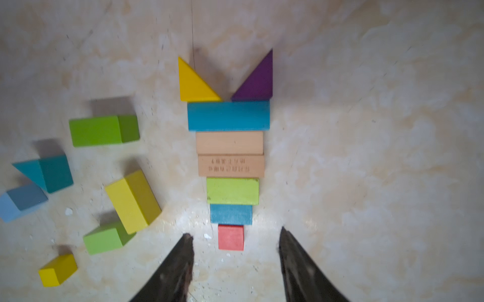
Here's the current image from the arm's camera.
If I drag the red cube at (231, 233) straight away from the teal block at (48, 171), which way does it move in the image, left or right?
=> right
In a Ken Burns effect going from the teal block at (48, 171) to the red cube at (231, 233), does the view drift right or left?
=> right
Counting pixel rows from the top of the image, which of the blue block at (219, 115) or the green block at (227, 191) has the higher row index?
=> the green block
